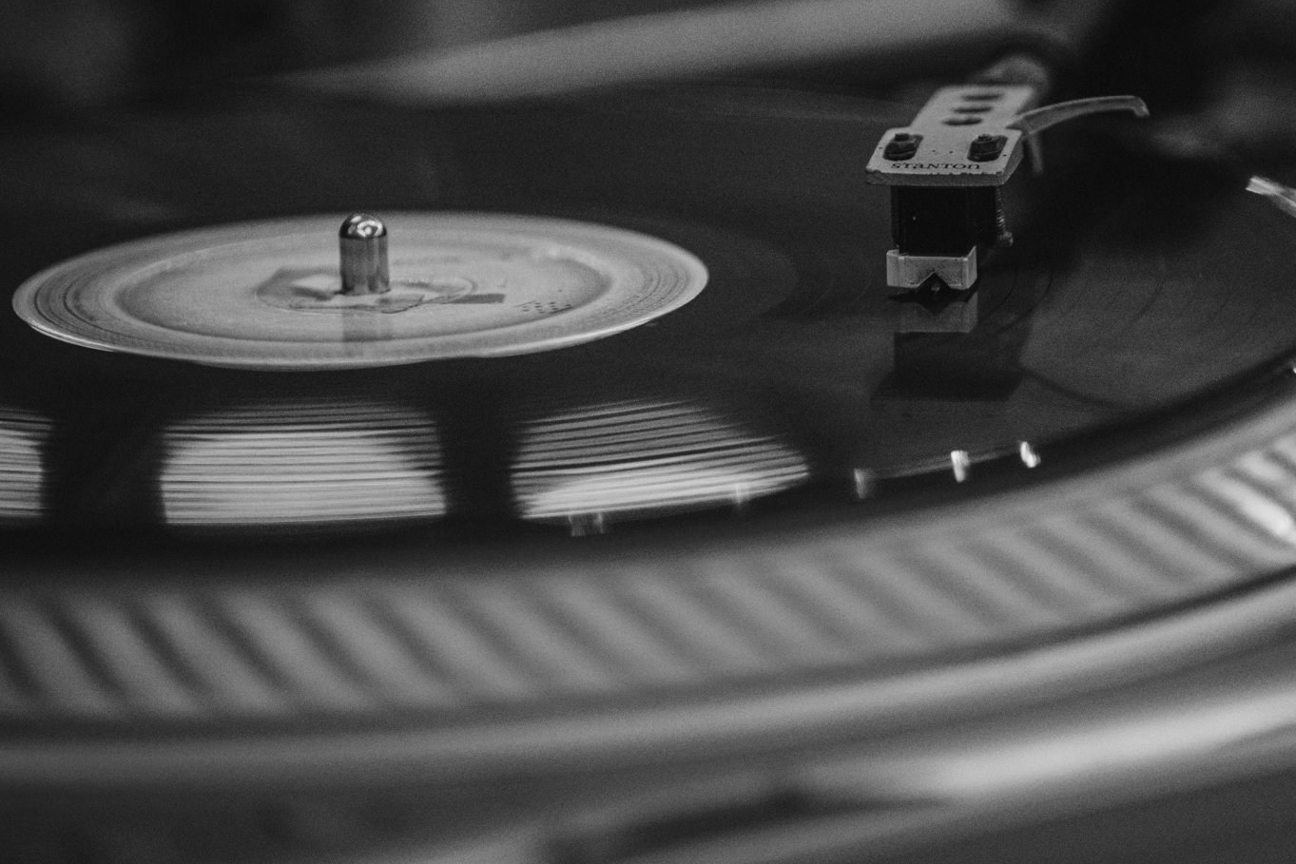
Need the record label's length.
0.102 meters
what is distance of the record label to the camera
0.493 meters
